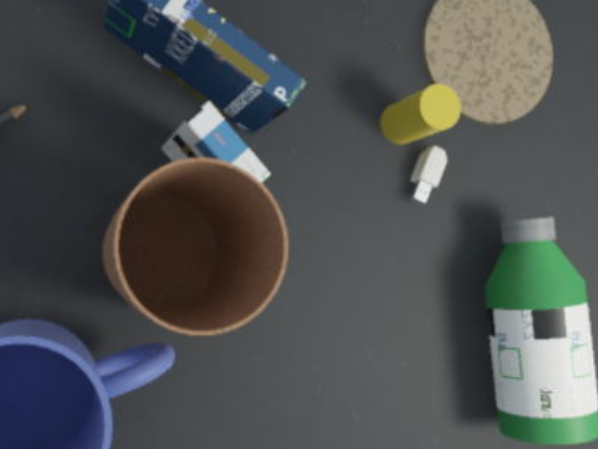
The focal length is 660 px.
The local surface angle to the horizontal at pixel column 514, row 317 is 64°.
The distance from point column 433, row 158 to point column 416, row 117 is 43 millimeters.
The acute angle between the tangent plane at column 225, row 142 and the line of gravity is 90°.
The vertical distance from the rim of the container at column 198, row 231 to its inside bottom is 109 millimeters.
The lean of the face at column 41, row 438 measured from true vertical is 90°.
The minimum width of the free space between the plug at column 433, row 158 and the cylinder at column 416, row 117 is 11 millimeters.
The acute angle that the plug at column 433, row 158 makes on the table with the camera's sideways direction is 66°.
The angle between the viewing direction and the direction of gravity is 21°.
